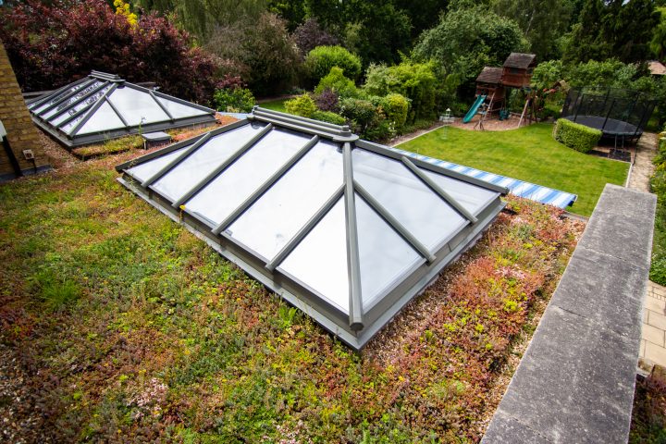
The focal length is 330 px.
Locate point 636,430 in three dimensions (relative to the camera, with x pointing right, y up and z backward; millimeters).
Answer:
(2763, -1897, -3025)

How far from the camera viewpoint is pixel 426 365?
310cm

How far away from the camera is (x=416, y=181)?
14.9 feet

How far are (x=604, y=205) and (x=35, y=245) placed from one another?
800 centimetres

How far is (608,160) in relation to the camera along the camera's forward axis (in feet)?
56.9

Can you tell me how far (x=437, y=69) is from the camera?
84.6ft

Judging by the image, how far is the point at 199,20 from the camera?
22.0m

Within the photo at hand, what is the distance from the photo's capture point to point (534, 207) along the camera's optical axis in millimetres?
5883

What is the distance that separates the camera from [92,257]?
4.38 m

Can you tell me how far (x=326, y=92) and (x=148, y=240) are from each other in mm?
15994

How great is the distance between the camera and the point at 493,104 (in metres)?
25.4

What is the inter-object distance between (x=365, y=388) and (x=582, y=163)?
1931 cm

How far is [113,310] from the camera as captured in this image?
11.9 feet

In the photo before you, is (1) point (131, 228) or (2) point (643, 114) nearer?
(1) point (131, 228)

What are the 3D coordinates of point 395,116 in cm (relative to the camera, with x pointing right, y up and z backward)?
(373, 633, -1988)

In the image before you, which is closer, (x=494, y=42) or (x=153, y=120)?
(x=153, y=120)

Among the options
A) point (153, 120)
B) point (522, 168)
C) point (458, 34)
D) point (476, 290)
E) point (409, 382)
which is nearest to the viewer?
point (409, 382)

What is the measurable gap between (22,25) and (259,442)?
17857mm

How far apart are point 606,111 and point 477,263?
72.7ft

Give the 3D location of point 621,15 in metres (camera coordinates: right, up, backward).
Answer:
(22.88, 16.42, -26.42)

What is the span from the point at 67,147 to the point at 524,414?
10087mm

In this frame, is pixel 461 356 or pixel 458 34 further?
pixel 458 34

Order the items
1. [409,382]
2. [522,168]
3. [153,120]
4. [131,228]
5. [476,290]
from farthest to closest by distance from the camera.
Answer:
[522,168] → [153,120] → [131,228] → [476,290] → [409,382]
